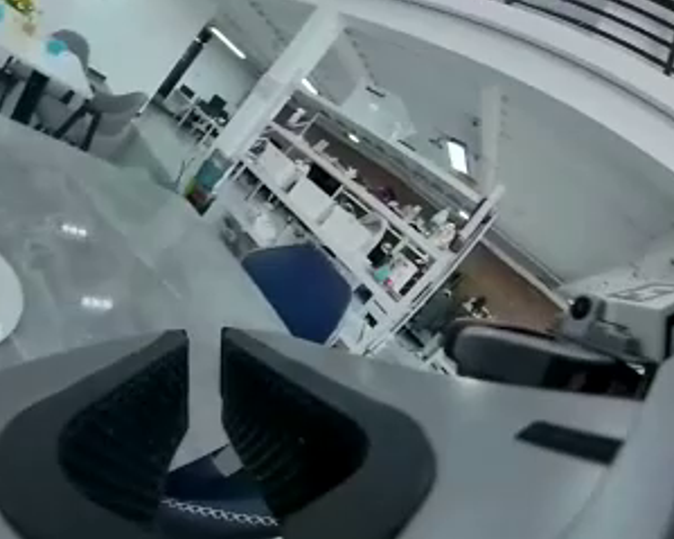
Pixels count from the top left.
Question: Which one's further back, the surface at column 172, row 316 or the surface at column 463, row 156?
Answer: surface at column 463, row 156

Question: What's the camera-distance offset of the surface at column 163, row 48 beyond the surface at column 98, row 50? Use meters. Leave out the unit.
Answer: 0.81

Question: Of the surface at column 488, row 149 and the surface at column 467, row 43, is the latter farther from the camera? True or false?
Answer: False.

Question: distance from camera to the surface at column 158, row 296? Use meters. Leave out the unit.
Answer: 0.48

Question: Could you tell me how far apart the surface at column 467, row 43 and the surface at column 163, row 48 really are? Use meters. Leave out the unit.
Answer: 4.90

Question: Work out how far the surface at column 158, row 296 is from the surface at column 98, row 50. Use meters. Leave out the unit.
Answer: 5.57

